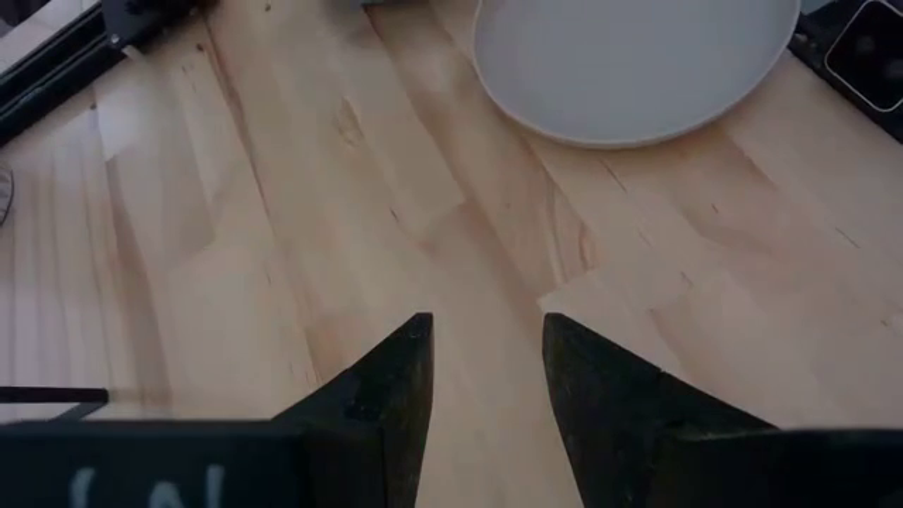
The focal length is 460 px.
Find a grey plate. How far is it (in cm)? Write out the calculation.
Location: (637, 64)
Edges: (477, 73), (766, 73)
Span in the image = 766 - 477 = 289 px
Real span ≈ 17.1 cm
Depth = focal length × real span / span in the image = 460 × 17.1 / 289 = 27.2 cm
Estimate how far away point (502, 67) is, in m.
0.32
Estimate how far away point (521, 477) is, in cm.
23.0
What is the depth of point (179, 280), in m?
0.35
